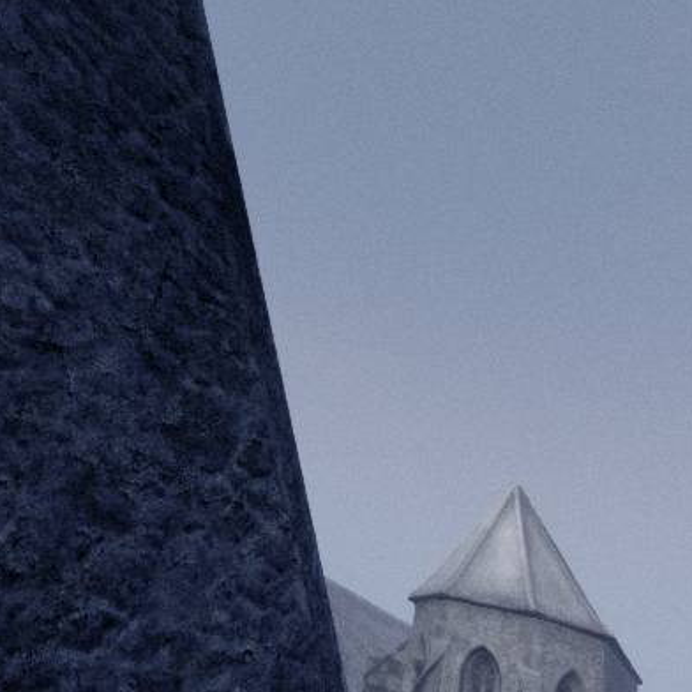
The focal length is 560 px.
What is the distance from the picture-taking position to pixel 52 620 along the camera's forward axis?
2.28 m

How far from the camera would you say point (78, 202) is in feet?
7.73

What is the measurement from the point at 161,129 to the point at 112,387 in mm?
1305

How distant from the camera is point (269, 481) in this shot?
11.0ft

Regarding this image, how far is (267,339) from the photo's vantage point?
348cm

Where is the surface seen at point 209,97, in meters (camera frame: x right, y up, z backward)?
(-0.79, 1.43, -3.04)

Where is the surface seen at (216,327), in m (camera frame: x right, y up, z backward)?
(-0.70, 0.12, -3.04)

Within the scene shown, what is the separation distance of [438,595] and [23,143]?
2041 centimetres

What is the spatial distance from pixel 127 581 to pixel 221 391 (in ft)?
3.12

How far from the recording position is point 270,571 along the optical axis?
3.35 m

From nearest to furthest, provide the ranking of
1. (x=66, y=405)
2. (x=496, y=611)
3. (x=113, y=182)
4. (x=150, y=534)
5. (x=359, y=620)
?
(x=66, y=405) < (x=113, y=182) < (x=150, y=534) < (x=496, y=611) < (x=359, y=620)

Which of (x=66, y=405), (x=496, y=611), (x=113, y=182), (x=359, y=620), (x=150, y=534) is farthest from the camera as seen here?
(x=359, y=620)

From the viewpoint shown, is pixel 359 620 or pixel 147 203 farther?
pixel 359 620

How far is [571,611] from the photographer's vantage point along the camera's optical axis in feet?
63.9

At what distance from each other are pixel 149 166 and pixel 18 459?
142 cm

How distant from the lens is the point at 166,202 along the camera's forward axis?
276cm

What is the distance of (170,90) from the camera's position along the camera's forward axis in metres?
2.79

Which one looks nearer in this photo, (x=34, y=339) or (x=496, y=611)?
(x=34, y=339)

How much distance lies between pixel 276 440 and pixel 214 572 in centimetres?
76

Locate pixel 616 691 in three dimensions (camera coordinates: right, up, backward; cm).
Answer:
(896, -1122, -2091)

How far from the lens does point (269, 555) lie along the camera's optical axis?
334cm

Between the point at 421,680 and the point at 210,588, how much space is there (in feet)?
58.5

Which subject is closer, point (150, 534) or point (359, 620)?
point (150, 534)
